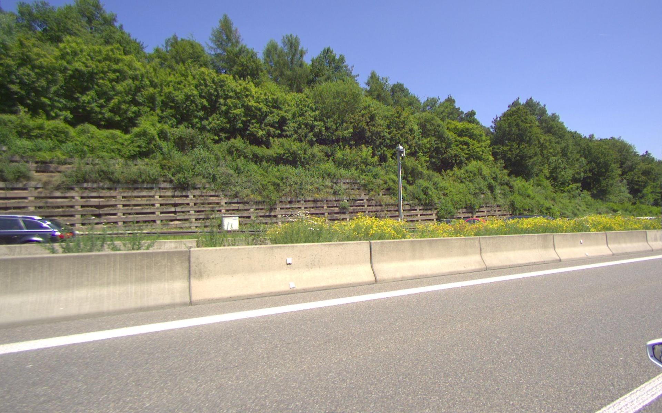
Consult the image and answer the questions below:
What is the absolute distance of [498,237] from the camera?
9.31 meters

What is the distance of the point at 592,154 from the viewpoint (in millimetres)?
72849

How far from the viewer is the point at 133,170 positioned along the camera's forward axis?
979 inches

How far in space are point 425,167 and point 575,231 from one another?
3972 cm

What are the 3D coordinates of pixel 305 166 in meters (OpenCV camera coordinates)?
(-2.79, -4.03, 33.32)

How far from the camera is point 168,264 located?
16.9 feet

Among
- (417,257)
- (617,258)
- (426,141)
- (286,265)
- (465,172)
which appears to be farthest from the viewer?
(426,141)

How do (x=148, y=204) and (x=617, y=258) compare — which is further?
(x=148, y=204)

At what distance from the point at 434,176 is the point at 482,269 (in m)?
34.6

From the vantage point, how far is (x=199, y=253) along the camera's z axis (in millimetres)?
5396

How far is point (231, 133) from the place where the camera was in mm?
36162

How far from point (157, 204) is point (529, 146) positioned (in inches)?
2236

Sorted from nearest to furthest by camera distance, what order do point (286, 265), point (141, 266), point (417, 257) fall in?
point (141, 266) < point (286, 265) < point (417, 257)

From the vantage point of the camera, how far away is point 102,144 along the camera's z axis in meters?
24.7

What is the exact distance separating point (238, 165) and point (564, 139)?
232 ft

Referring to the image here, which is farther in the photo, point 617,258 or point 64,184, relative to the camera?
point 64,184

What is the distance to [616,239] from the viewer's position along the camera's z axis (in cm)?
1293

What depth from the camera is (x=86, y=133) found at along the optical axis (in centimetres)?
2459

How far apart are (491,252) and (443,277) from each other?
8.23 ft

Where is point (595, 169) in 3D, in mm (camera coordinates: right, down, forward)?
(55982, -8039, 72499)

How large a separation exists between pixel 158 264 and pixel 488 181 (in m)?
47.8

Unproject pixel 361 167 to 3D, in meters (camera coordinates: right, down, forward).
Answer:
(3.09, -4.39, 37.30)

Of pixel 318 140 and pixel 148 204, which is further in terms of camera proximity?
pixel 318 140
